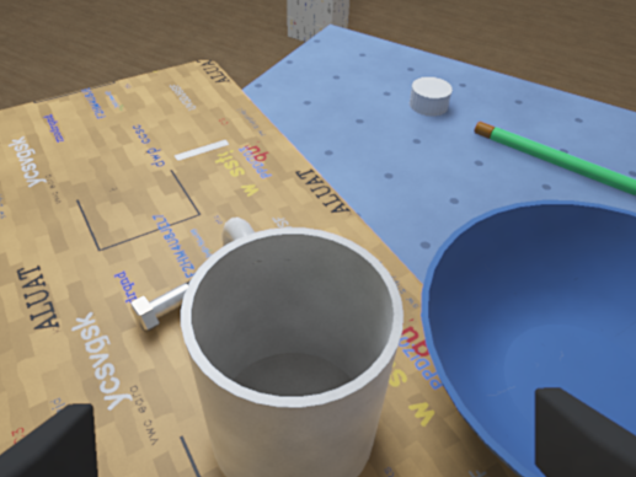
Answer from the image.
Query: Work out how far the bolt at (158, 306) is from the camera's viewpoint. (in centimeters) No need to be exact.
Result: 27 cm
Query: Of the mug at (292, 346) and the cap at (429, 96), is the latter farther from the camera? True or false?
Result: true
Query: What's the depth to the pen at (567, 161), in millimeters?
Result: 375 mm
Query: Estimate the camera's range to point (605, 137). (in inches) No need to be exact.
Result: 16 in
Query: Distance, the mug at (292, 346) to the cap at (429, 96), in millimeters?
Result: 239 mm
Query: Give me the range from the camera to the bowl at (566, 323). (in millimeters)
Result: 283 mm
